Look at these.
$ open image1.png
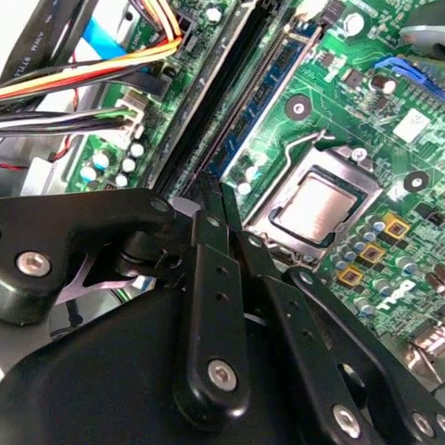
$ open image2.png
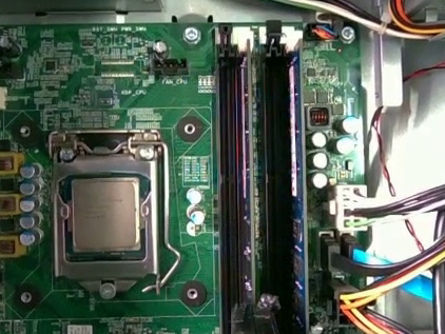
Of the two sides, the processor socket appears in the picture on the left.
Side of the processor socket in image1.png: right.
